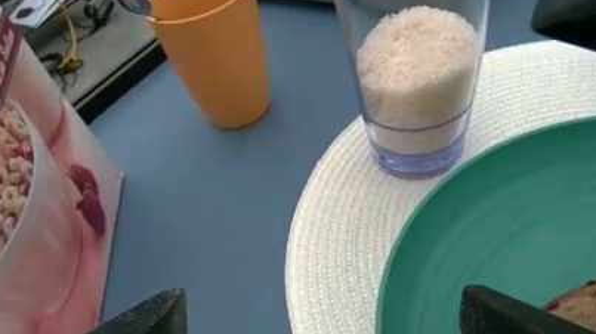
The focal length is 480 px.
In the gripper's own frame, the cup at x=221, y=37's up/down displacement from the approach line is seven centimetres up.
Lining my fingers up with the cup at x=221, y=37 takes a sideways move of five centimetres to the left.
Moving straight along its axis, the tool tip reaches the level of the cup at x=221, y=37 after twenty-six centimetres.
